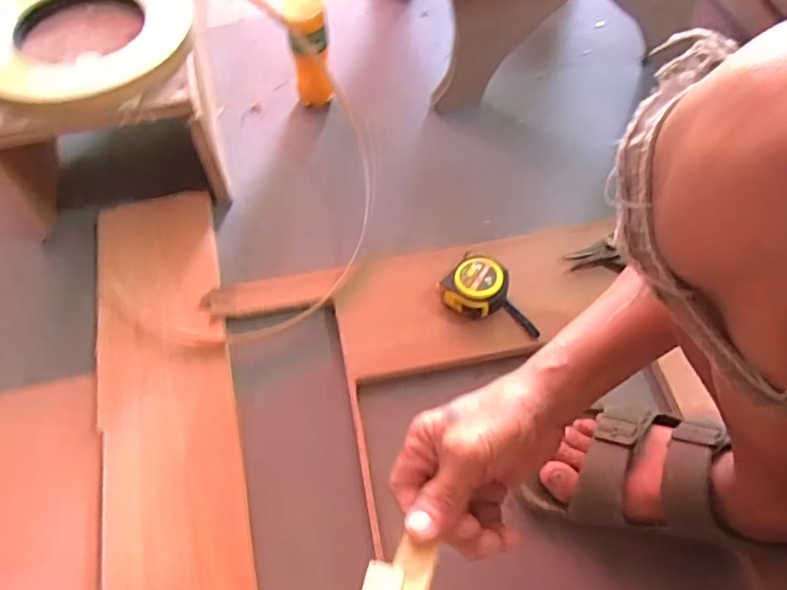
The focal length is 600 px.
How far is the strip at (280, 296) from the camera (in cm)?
68.3
